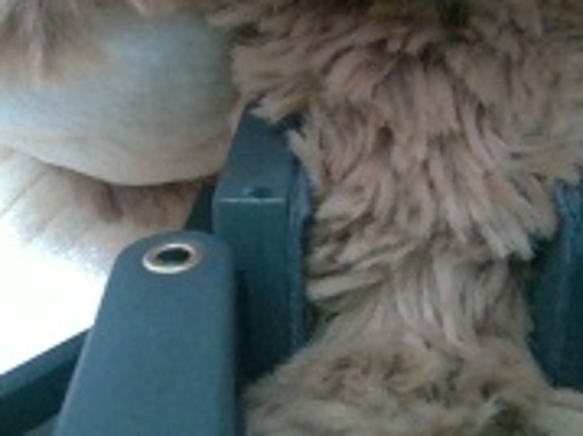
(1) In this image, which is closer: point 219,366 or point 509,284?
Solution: point 219,366
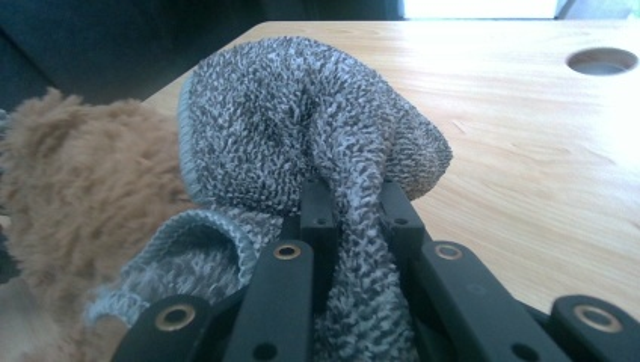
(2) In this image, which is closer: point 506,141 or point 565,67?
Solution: point 506,141
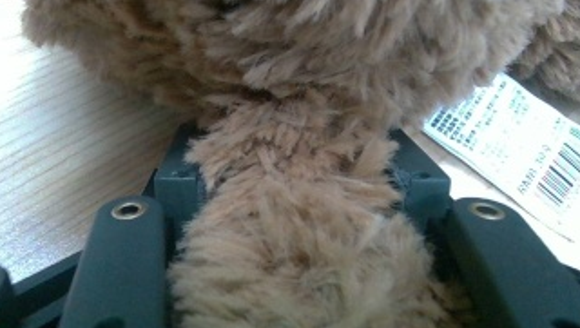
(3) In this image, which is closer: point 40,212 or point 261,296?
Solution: point 261,296
